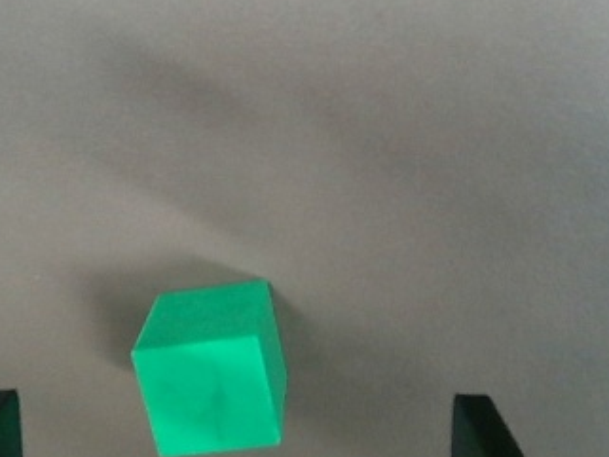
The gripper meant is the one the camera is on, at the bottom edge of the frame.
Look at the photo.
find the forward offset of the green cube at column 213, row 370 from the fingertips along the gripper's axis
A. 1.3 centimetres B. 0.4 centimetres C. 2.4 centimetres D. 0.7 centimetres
C
